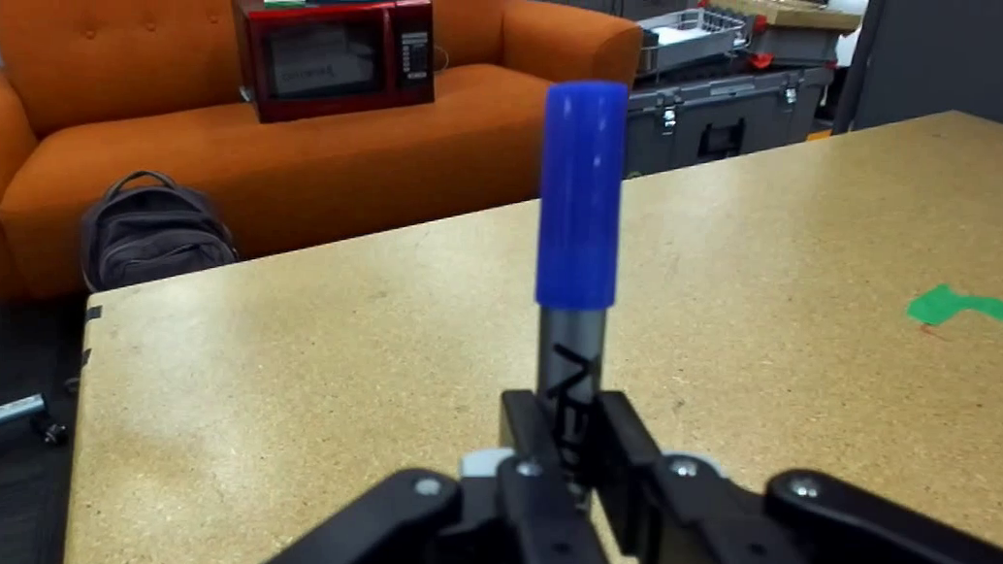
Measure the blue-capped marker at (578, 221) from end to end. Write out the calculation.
Physical span ≈ 7.7 cm
Edges: (563, 458), (588, 82)
Span in pixels = sqrt((588 - 563)^2 + (458 - 82)^2) = 377 px
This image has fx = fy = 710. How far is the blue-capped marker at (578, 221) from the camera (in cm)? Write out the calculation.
Depth = focal length * physical span / span in pixels = 710 * 7.7 / 377 = 14.5 cm
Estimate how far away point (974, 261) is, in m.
0.52
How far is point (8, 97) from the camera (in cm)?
170.8
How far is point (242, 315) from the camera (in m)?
0.52
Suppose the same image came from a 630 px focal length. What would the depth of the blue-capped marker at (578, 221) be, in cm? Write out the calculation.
Depth = focal length * physical span / span in pixels = 630 * 7.7 / 377 = 12.9 cm
